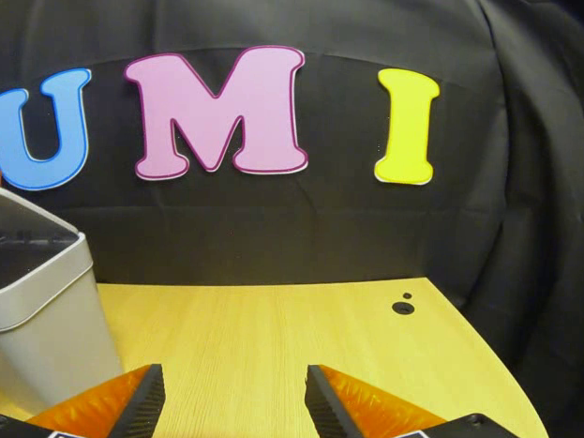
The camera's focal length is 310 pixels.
How far does the camera sit from the surface at [149, 247]? 26.9 in
How far into the scene is the surface at [218, 282], counting from the camera? 30.0 in
the surface at [264, 358] further from lens than the surface at [461, 206]
Write 1 for yes and 0 for no. 0
